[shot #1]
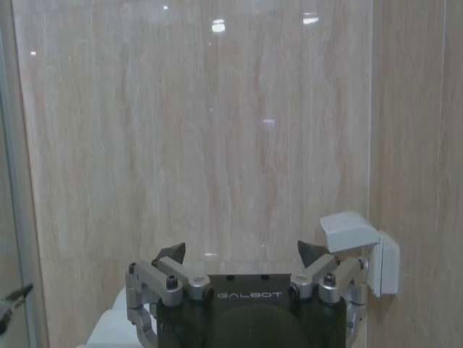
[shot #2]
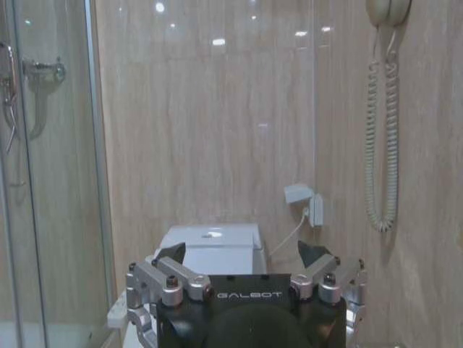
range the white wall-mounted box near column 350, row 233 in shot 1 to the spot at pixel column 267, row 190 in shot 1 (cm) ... 17.7
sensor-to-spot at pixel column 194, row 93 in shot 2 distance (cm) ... 113.4
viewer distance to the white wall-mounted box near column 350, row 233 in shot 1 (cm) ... 41.1
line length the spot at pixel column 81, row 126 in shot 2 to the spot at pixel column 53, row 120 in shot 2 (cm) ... 14.5
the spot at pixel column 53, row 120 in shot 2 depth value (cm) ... 94.0
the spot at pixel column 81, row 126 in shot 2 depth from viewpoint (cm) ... 108.4
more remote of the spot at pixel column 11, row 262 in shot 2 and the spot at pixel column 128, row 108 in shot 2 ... spot at pixel column 128, row 108 in shot 2
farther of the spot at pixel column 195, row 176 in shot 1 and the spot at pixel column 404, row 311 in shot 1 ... spot at pixel column 195, row 176 in shot 1
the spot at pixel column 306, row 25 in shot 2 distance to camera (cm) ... 105.5
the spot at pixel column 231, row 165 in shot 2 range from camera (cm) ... 115.0
